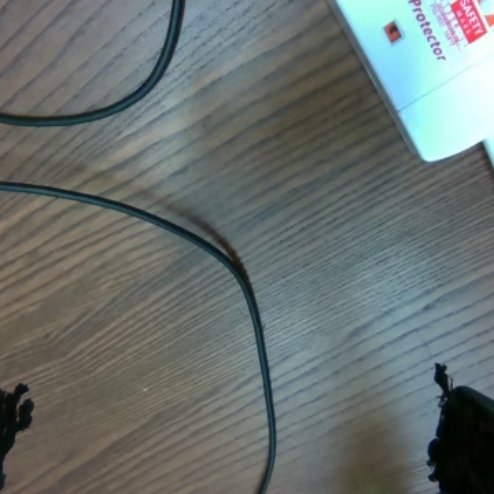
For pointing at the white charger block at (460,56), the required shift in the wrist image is up.
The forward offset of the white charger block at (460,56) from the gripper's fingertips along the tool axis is 4.8 in.
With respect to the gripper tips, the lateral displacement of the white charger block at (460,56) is 3.6 in to the right.
